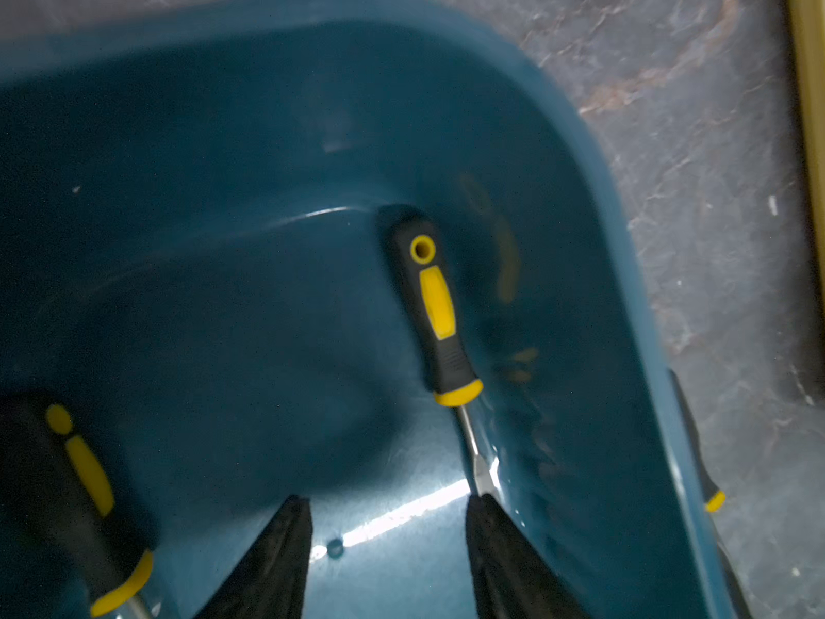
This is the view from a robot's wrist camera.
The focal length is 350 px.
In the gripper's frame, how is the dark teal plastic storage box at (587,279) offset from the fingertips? 44 mm right, then 60 mm up, then 8 mm forward.
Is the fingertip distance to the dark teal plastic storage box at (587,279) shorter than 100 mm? Yes.
